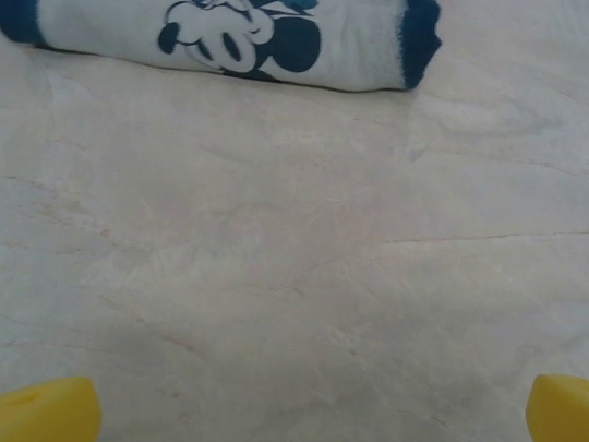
measured depth of the spot at (x=440, y=151):
7.8 inches
farther one between the spot at (x=276, y=397) and the spot at (x=20, y=251):
the spot at (x=20, y=251)
the spot at (x=22, y=97) observed depth:
8.2 inches
camera range to the spot at (x=129, y=411):
4.9 inches
the spot at (x=503, y=422) z distance from camera:
4.9 inches
real distance the spot at (x=110, y=440) to the spot at (x=20, y=251):
3.1 inches
